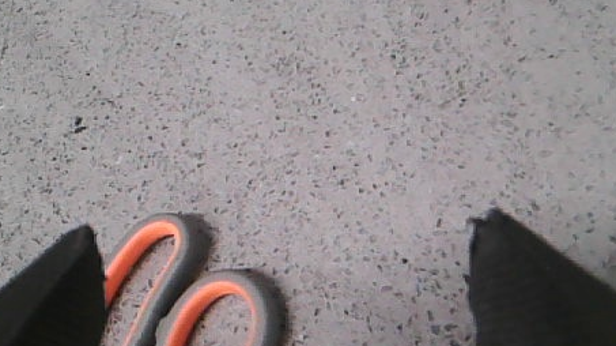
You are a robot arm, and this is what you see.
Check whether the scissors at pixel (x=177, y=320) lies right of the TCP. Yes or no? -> no
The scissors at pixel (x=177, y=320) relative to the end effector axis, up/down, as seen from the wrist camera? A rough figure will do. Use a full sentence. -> In the end effector frame, the vertical misalignment between the approach axis and the scissors at pixel (x=177, y=320) is 9 centimetres down.
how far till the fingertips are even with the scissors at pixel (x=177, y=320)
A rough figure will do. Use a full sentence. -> Moving straight along its axis, the tool tip reaches the level of the scissors at pixel (x=177, y=320) after 10 centimetres.
